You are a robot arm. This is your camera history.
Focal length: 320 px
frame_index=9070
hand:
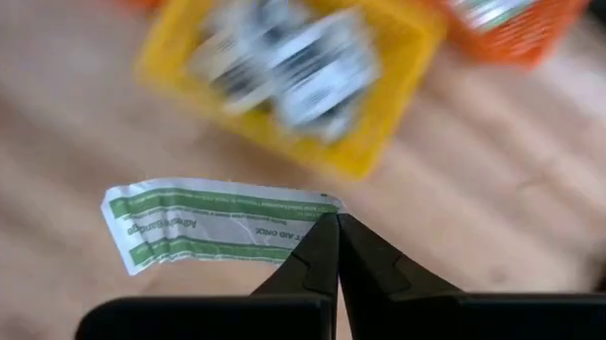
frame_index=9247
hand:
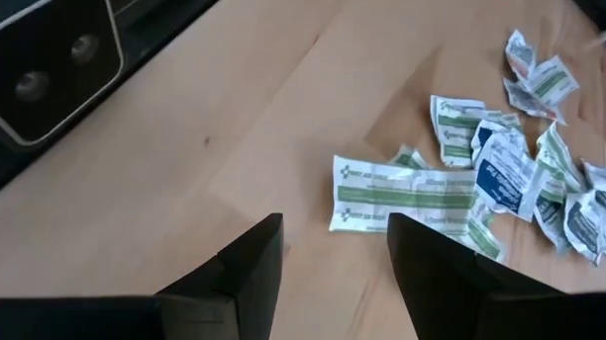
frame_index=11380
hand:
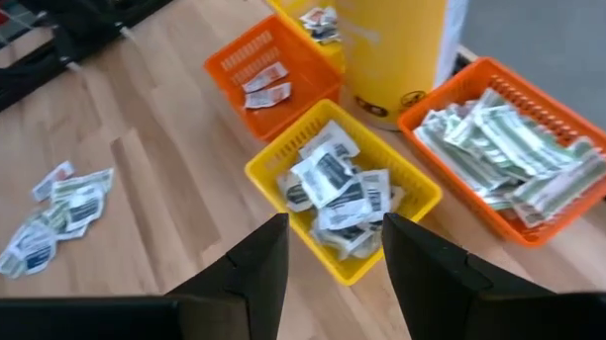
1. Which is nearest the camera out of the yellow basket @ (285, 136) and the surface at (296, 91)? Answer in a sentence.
Of the yellow basket @ (285, 136) and the surface at (296, 91), the camera is closer to the yellow basket @ (285, 136).
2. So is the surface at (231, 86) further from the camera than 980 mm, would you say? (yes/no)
no
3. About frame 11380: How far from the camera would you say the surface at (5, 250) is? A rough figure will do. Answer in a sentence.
Along the camera's viewing axis, the surface at (5, 250) is 424 mm out.
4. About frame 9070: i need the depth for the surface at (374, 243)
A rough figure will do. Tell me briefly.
The depth of the surface at (374, 243) is 80 mm.
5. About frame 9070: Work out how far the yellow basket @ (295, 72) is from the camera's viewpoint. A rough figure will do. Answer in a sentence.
The range from the camera to the yellow basket @ (295, 72) is 215 mm.
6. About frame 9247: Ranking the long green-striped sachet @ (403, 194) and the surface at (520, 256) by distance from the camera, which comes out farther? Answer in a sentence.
Seen from the camera, of the long green-striped sachet @ (403, 194) and the surface at (520, 256) the further one is the surface at (520, 256).
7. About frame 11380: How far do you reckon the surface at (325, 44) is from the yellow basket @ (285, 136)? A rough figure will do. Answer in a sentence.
The 3D distance between the surface at (325, 44) and the yellow basket @ (285, 136) comes to 180 mm.
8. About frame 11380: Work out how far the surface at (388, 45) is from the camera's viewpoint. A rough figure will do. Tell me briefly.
The depth of the surface at (388, 45) is 248 mm.
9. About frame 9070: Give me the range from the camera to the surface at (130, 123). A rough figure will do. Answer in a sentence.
Looking through the camera, the surface at (130, 123) is about 244 mm away.
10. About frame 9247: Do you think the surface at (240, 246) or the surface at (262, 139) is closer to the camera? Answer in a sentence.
Between the surface at (240, 246) and the surface at (262, 139), the one that comes first in depth is the surface at (240, 246).
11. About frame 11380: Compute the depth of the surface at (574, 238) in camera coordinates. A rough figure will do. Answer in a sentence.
From the lens, the surface at (574, 238) is about 272 mm away.
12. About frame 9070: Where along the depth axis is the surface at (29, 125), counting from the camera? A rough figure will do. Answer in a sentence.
The surface at (29, 125) lies at roughly 236 mm from the camera.
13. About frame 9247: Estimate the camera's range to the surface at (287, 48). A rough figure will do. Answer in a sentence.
Judging by eye, the surface at (287, 48) is 173 mm from the camera.
